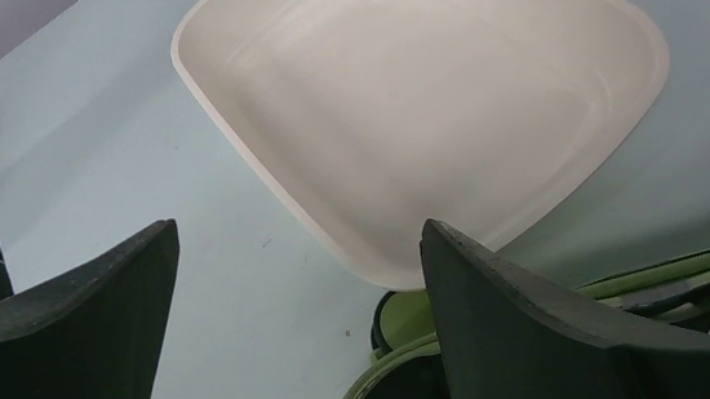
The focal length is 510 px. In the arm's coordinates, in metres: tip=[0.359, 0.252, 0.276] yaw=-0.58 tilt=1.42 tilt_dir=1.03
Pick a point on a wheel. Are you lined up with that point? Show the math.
Wheel: pixel (400, 319)
Going straight down, the gripper lands at: (392, 355)
Offset right in the picture ≈ 0.009 m
Offset up in the picture ≈ 0.021 m
Picture right, in the arm's axes = (cos(yaw), sin(yaw)) = (cos(-0.58), sin(-0.58)) = (0.836, -0.548)
Picture up, in the arm's axes = (-sin(yaw), cos(yaw)) = (0.548, 0.836)
Move = offset right · picture right + offset up · picture up = 0.009 · (0.836, -0.548) + 0.021 · (0.548, 0.836) = (0.019, 0.013) m
Target = tip + move = (0.359, 0.252) + (0.019, 0.013) = (0.378, 0.265) m
Length of the move = √(0.019² + 0.013²) = 0.023 m
Lined up (within 0.02 m)? 0.023 ≥ 0.02, so no
